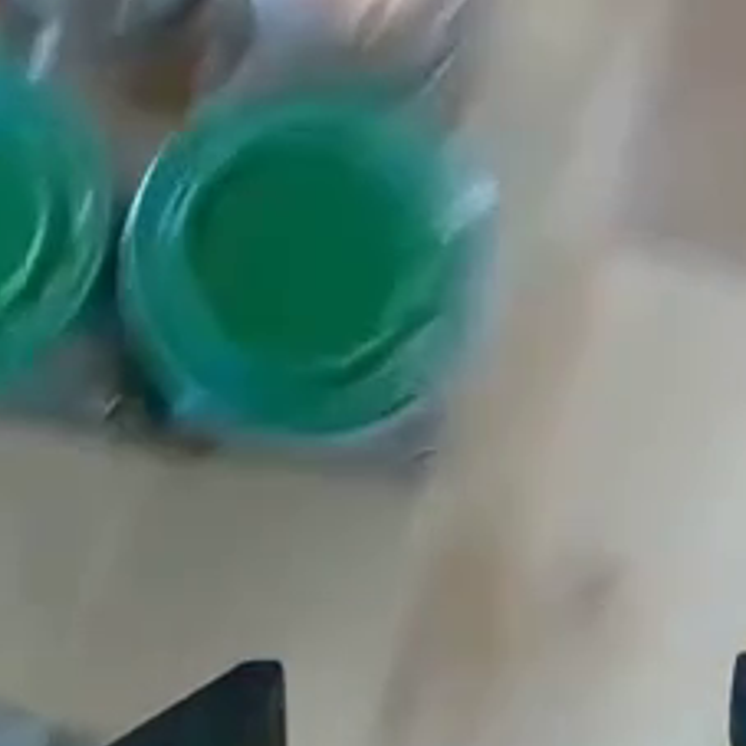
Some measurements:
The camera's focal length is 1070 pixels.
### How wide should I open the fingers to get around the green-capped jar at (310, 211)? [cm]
Best guess: 4.1 cm.

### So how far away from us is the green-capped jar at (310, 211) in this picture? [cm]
The depth is 12.5 cm.

